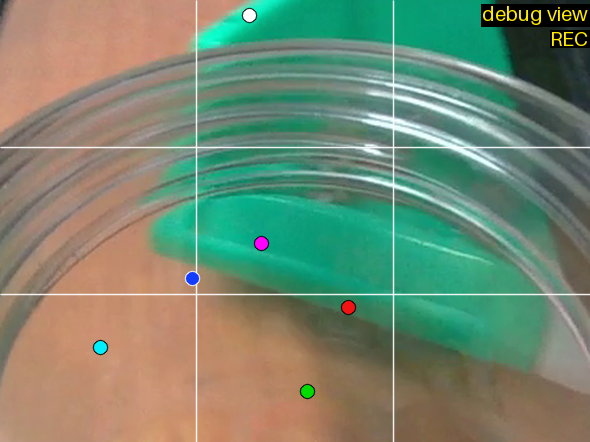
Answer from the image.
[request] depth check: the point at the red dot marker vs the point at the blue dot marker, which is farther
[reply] point at the blue dot marker
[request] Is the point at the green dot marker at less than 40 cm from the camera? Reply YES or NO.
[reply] YES
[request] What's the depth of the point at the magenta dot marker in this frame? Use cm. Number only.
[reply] 18.4
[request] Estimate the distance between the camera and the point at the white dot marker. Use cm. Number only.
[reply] 21.1
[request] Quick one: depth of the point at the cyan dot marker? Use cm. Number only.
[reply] 19.5
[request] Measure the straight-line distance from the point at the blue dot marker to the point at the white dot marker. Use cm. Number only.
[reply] 9.0
